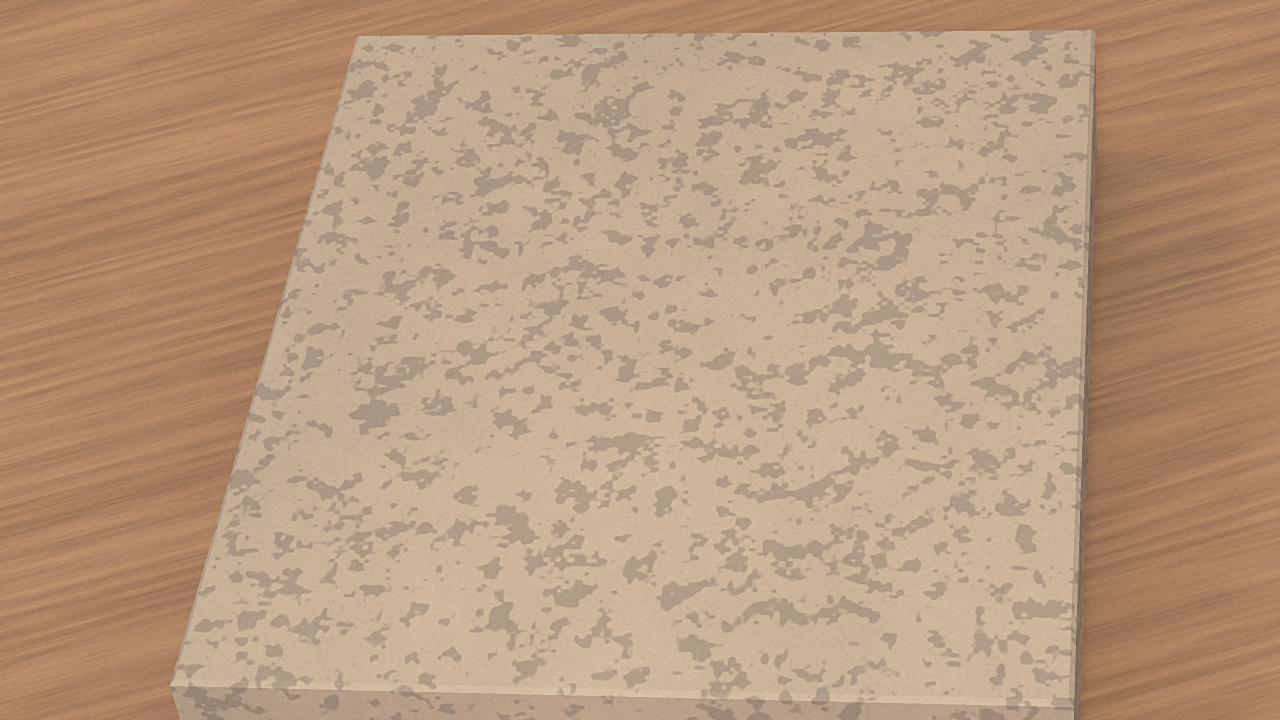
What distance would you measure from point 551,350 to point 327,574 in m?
0.060

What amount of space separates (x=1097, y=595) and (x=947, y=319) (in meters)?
0.053

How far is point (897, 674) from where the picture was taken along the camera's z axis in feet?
1.662

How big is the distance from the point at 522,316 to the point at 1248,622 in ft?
0.440

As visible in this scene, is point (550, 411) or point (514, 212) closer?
point (550, 411)

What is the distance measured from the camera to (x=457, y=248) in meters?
0.589

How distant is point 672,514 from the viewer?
1.759ft

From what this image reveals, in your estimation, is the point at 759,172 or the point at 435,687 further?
the point at 759,172

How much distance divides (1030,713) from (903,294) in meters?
0.094

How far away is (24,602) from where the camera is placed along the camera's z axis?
57.9 centimetres

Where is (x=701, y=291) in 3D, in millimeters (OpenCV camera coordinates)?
(11, -12, 574)

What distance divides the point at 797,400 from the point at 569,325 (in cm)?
4.5

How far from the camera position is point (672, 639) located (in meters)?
0.516

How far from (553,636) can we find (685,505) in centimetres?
3.4

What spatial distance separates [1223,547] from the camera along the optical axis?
559mm

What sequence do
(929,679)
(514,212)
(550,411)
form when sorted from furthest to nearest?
1. (514,212)
2. (550,411)
3. (929,679)

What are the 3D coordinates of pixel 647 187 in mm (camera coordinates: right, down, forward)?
(1, -31, 596)

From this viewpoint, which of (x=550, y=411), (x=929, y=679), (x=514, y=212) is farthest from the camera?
(x=514, y=212)

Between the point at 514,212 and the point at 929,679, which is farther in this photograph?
the point at 514,212

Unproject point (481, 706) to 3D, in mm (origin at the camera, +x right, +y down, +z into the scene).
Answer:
(-25, 54, 516)

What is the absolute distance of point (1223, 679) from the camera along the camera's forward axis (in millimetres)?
538

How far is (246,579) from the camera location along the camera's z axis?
535mm

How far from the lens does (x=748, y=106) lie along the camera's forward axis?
610 millimetres
